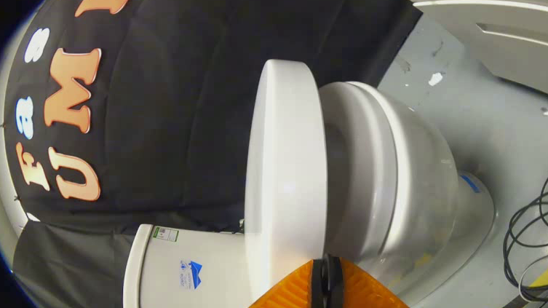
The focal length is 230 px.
What's the z-distance of the spot at pixel 199,167 from the camera?
About 127.9 centimetres.
camera to the grey floor seen at 493,129 distance pls
About 36.9 centimetres.
How far does the camera sit from the spot at pixel 182,210?
About 143.1 centimetres.
How far does the camera sit from the spot at pixel 159,49?
About 85.5 centimetres.
What's the depth of the spot at pixel 195,86 in this frame?
About 100.8 centimetres.
So how far away from us is the spot at pixel 263,57 in this picture?
About 100.4 centimetres.
From where the camera stands, is the spot at pixel 421,25 or the spot at pixel 500,100 closer?
The spot at pixel 500,100.
